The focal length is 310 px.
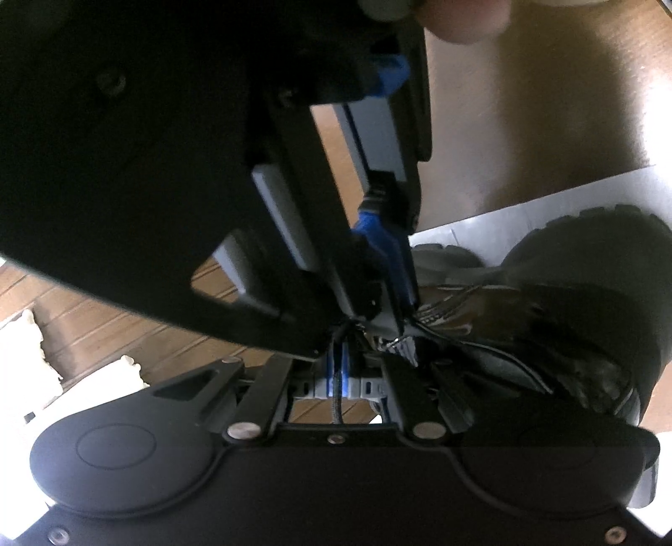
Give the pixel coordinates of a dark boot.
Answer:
[588,294]

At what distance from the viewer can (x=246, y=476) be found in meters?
0.047

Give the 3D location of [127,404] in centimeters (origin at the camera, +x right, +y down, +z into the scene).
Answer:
(-5.2, 3.4, 6.1)

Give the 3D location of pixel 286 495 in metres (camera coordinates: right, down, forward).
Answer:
(-0.009, 0.039, 0.044)

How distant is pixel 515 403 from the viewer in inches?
2.51

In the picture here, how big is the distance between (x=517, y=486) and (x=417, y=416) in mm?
30

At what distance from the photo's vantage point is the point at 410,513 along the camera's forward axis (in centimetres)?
3.9

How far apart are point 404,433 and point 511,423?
0.97 inches

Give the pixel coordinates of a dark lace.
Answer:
(336, 399)

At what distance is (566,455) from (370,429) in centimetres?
4.5

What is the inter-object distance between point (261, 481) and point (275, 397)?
0.027 metres

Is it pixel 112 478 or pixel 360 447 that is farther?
pixel 360 447

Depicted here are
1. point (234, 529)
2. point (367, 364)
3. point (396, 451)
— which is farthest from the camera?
point (367, 364)

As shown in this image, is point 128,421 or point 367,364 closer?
point 128,421

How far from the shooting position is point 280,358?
98mm

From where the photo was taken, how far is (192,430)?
56 millimetres

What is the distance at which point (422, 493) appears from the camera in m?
0.043

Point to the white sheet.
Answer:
(502,227)

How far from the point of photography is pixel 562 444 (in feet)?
0.153

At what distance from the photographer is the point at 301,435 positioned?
6.1 centimetres
